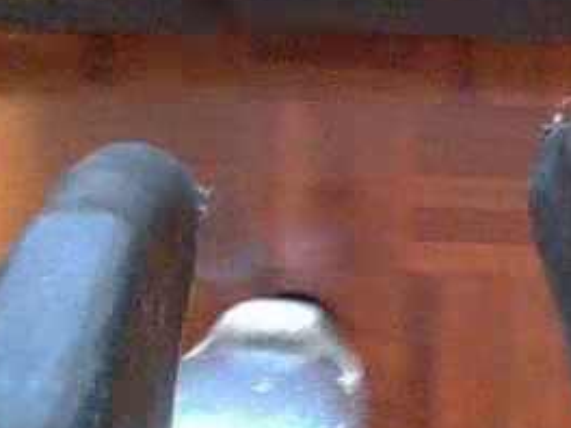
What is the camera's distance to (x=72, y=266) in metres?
0.07

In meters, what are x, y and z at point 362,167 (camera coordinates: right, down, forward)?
(0.061, -0.036, 0.664)

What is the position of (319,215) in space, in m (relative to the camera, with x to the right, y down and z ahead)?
(0.028, 0.001, 0.667)

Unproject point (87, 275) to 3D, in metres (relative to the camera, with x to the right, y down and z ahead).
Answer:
(-0.015, 0.005, 0.067)

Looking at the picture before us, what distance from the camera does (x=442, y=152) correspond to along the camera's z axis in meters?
0.66

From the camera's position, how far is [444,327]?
66.8cm

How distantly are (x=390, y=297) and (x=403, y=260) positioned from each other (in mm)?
31

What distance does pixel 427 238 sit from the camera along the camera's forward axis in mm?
665

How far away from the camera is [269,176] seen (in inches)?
26.24

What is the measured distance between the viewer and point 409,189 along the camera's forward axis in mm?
663

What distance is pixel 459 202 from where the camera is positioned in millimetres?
662

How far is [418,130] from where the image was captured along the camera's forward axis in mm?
661

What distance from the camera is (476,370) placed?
66.8 cm
